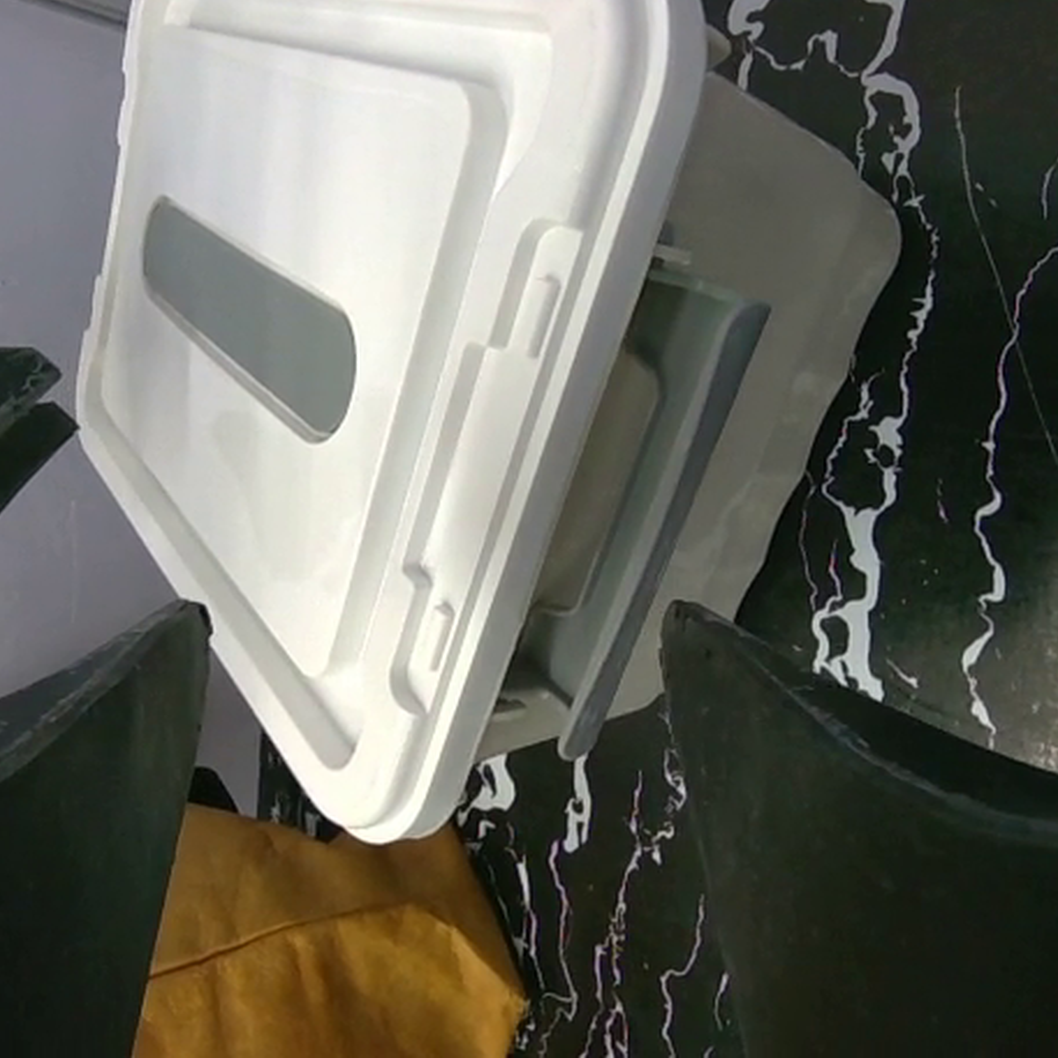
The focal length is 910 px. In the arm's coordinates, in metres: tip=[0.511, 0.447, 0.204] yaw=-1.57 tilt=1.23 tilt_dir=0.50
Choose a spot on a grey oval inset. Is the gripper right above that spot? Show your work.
Grey oval inset: at (288, 341)
Spot straight below the gripper: (964, 616)
Error right in the image ≈ -0.101 m
Error up in the image ≈ 0.077 m
Image right, in the arm's axes = (cos(yaw), sin(yaw)) = (cos(-1.57), sin(-1.57)) = (0.001, -1.000)
Image up, in the arm's axes = (-sin(yaw), cos(yaw)) = (1.000, 0.001)
Move = error right * image right + error up * image up = -0.101 * (0.001, -1.000) + 0.077 * (1.000, 0.001) = (0.077, 0.101) m
Goal = tip + move = (0.511, 0.447) + (0.077, 0.101) = (0.588, 0.548) m
Distance to move = sqrt(0.077^2 + 0.101^2) = 0.127 m
Lined up (within 0.02 m)? 0.127 >= 0.02, so no
